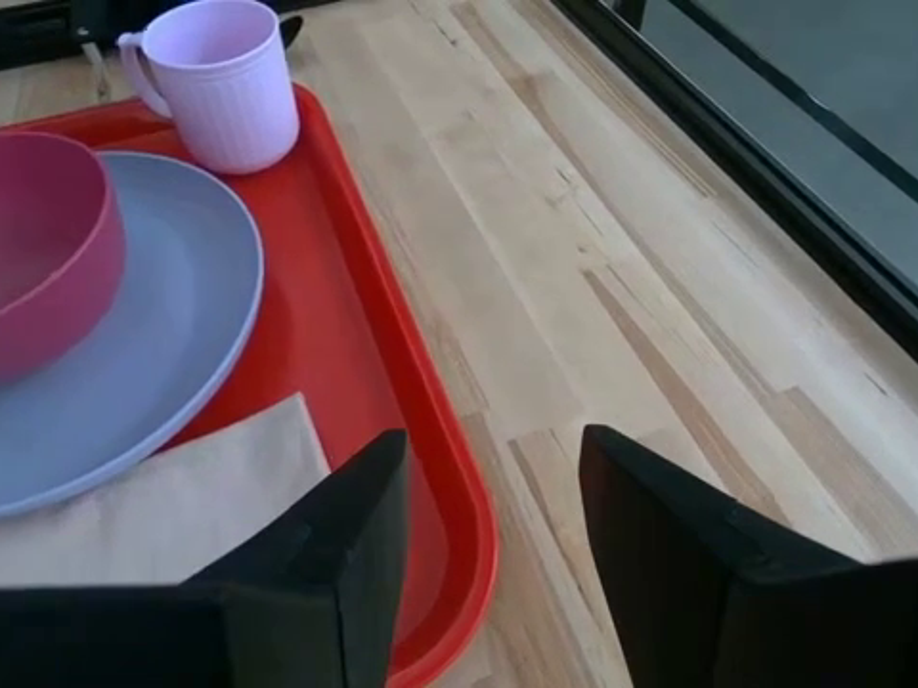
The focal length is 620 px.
Measured against the claw, the pale napkin at (140, 532) lies left.
Measured against the claw, the mug at (203, 50) lies left.
To aim directly at the pale napkin at (140, 532), the end effector must shift, in its own camera frame, down.
